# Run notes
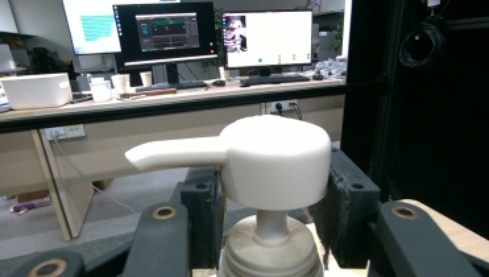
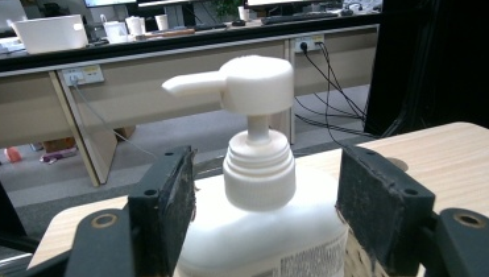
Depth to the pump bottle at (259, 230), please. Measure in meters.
0.13 m.
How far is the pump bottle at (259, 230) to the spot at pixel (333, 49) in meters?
1.72 m.
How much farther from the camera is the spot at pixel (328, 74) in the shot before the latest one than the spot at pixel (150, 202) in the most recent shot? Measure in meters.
1.83 m.
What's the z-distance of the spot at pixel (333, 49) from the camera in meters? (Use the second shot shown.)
1.67 m.
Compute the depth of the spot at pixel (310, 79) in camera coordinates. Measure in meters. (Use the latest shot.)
1.73 m.
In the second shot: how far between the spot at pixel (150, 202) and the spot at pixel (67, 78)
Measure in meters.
1.62 m.
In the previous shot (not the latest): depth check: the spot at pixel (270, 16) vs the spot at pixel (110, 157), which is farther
The spot at pixel (270, 16).
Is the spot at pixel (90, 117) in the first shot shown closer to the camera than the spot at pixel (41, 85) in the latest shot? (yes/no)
Yes.
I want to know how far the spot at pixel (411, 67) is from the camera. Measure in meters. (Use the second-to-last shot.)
1.22 m.
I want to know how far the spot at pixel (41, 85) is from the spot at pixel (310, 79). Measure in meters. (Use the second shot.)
1.45 m.
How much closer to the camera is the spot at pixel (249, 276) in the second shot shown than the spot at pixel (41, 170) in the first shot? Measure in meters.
1.36 m.
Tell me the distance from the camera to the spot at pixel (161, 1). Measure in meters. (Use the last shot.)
1.71 m.
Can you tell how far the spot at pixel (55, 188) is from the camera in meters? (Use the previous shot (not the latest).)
1.52 m.
